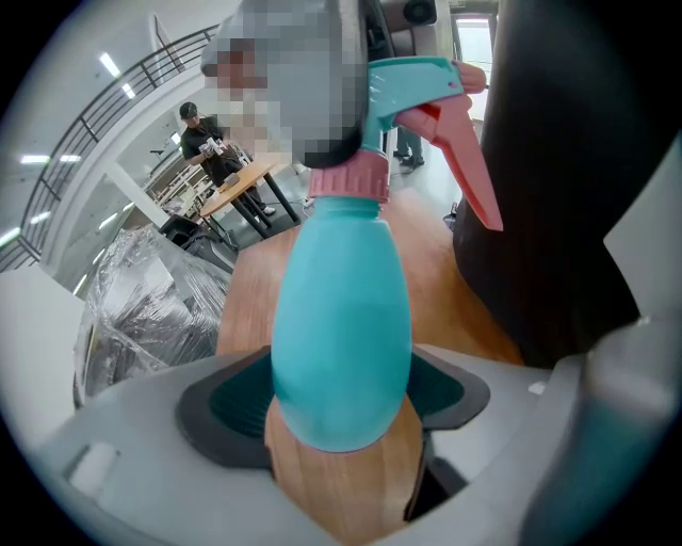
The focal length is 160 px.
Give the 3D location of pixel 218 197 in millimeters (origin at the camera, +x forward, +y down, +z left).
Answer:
(1124, -602, 1040)

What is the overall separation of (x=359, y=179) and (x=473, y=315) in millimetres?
280

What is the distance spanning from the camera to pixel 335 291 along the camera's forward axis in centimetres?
5.5

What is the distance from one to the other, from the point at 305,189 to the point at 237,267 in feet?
7.17

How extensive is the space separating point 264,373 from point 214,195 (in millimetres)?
1729

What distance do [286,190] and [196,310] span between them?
2589 mm

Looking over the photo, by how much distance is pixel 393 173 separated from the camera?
183.9 cm

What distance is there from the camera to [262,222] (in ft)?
6.48

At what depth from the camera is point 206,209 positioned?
3.624ft

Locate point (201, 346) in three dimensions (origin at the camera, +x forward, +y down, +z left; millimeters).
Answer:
(382, 246, 433)

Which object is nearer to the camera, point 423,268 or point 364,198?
point 364,198

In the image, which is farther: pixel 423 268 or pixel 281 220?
pixel 281 220

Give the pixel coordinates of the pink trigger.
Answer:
(469, 161)

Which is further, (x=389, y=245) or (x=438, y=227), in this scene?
(x=438, y=227)

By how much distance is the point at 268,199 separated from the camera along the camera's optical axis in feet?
7.99

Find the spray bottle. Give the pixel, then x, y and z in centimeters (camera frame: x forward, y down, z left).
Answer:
(341,331), at (5.3, 2.2, 0.0)

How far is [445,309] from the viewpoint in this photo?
0.754 feet

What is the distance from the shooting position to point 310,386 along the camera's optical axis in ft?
0.18

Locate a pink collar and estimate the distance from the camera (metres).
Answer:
(350,182), 0.057 metres

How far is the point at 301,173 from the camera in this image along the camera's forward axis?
9.026 feet
